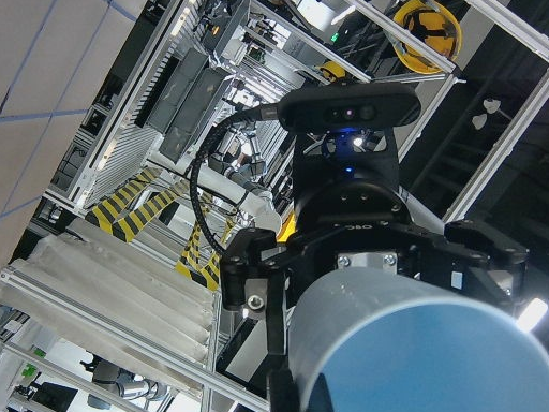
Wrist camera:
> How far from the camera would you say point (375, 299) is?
15.1 cm
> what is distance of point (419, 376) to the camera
20.0 cm
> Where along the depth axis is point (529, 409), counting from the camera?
16.4 cm
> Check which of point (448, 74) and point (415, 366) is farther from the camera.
Point (448, 74)
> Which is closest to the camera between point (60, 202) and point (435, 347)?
Point (435, 347)
